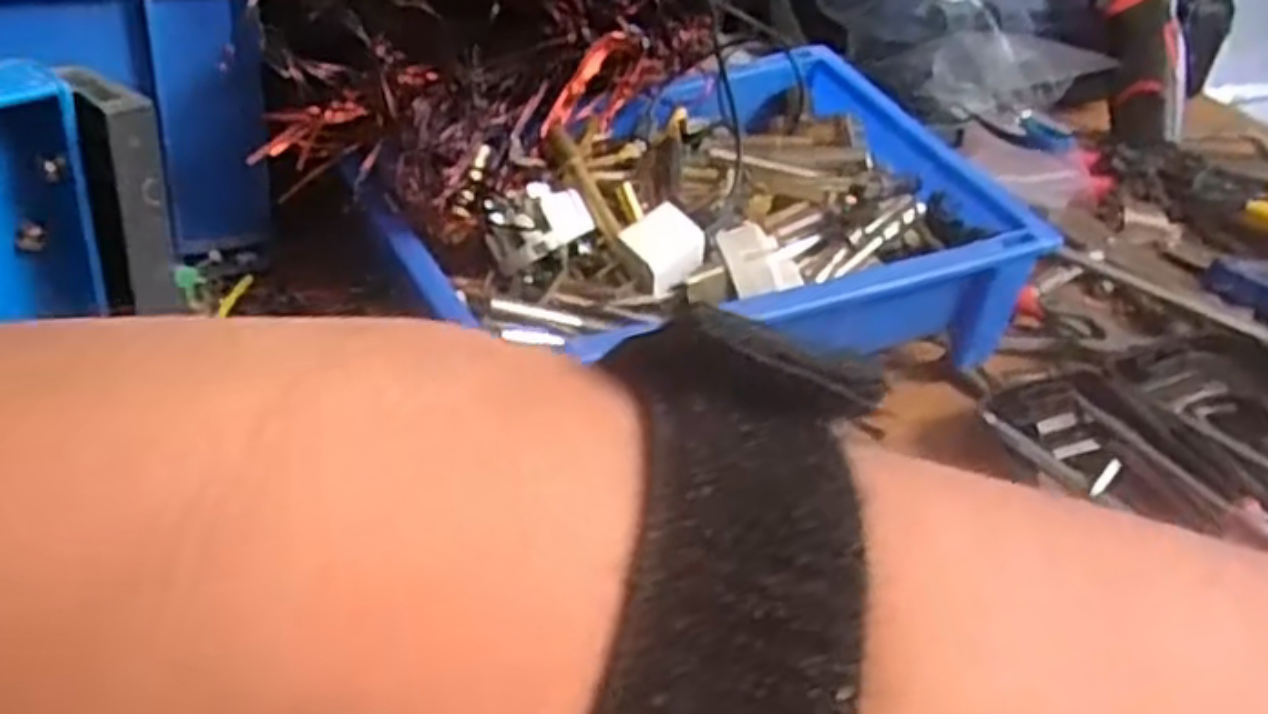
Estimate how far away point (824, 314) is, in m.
0.54
